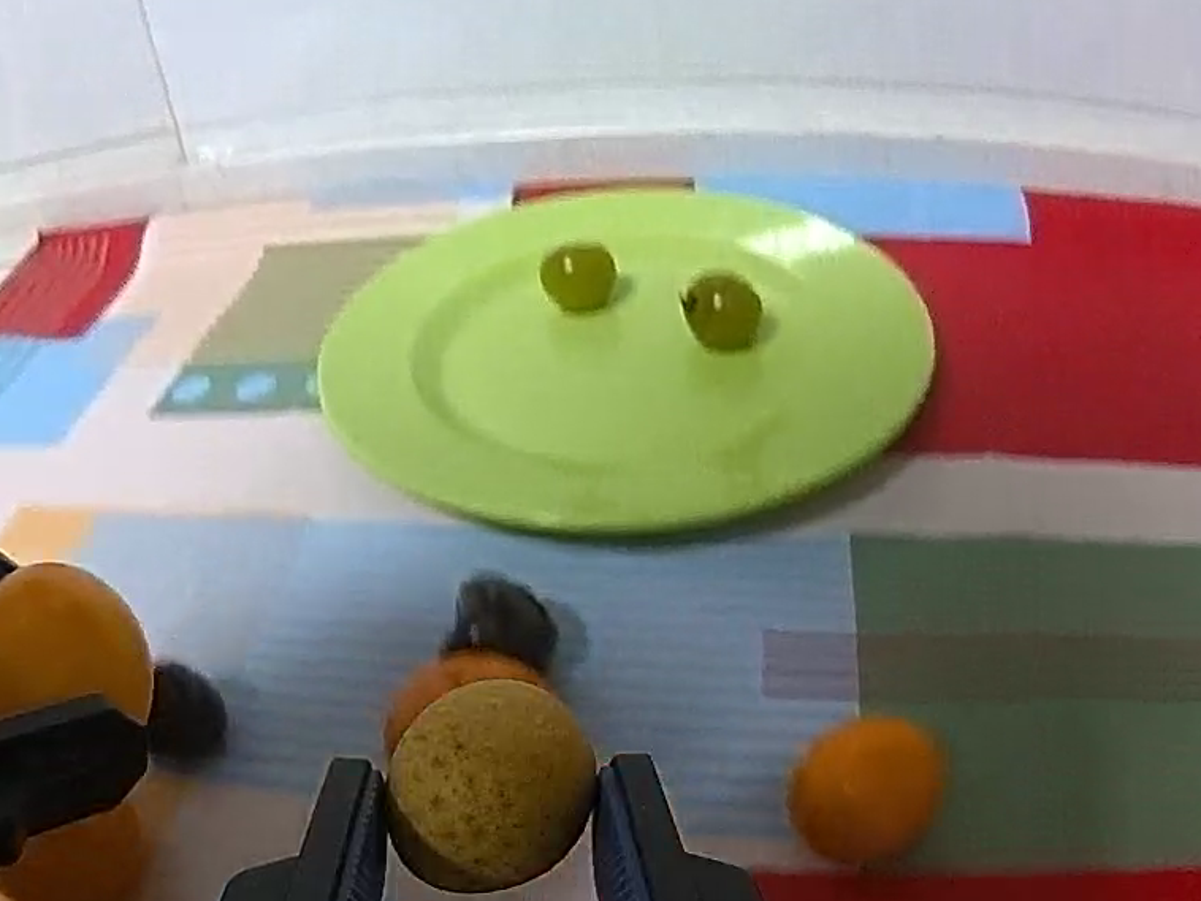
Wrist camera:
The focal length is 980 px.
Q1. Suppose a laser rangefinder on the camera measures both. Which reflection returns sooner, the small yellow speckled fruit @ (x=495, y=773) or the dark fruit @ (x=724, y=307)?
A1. the small yellow speckled fruit

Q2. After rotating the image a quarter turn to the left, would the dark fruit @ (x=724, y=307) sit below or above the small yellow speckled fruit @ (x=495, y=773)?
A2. above

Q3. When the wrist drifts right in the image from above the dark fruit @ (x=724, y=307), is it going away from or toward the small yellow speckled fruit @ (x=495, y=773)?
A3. away from

